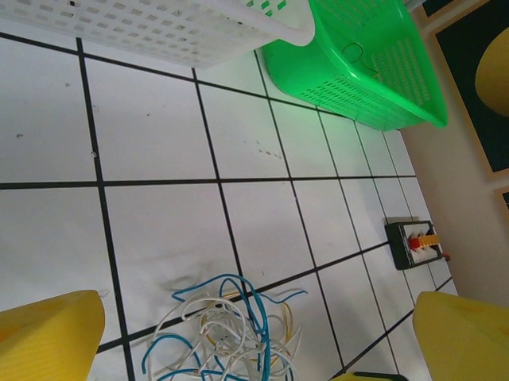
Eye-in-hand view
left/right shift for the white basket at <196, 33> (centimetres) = left: 4.3
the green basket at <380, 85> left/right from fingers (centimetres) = right: 13.6
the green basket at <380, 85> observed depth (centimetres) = 34.0
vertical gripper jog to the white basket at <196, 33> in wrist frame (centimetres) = up: 7.5
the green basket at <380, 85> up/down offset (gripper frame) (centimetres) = up: 2.5
